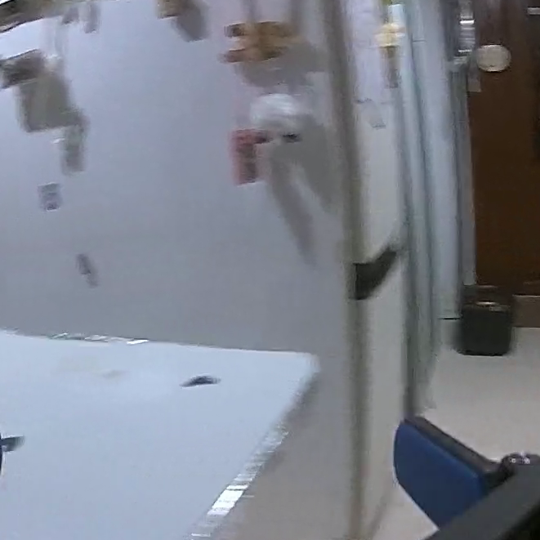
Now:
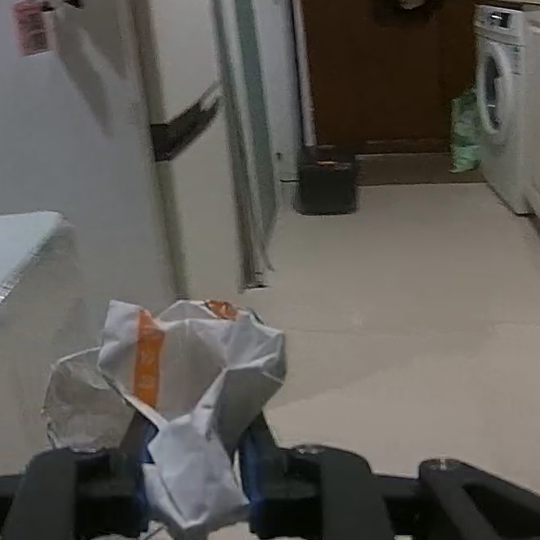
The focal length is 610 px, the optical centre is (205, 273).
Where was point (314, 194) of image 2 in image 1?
[474, 334]
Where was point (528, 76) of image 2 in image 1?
out of view
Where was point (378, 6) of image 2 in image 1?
[539, 144]
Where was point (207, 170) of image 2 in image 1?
[391, 308]
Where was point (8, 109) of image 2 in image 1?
[212, 232]
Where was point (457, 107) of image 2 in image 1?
out of view
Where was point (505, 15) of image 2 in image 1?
out of view
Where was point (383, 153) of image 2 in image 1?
[538, 294]
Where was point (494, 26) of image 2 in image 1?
out of view
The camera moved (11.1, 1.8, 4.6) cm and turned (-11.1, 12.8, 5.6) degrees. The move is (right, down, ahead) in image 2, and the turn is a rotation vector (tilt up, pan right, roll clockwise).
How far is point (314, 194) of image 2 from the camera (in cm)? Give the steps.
Match in image 1: (474, 334)
Lens distortion: too large to triangulate
Estimated depth ~ 252.2 cm
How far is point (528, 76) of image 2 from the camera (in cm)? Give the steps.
Match in image 1: out of view, so can't triangulate
Estimated depth ~ 194.6 cm
